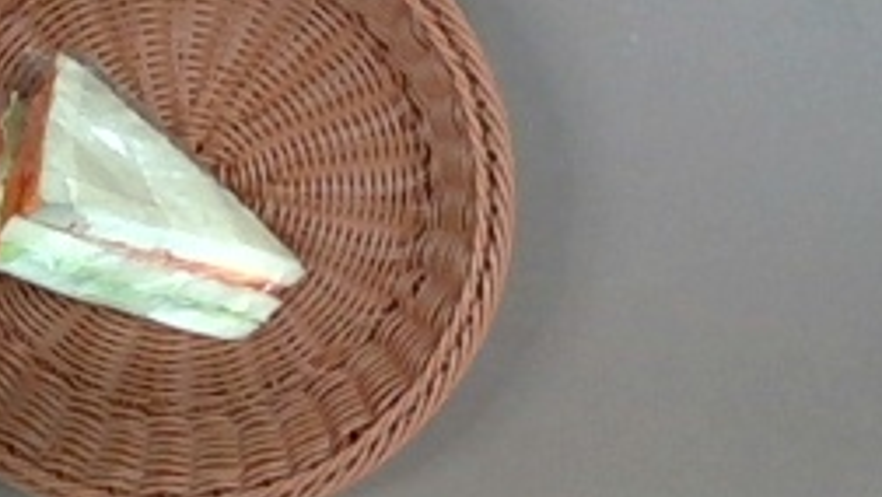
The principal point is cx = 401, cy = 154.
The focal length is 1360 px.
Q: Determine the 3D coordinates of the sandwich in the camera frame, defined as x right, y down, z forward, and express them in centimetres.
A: (-11.5, 2.0, 51.7)
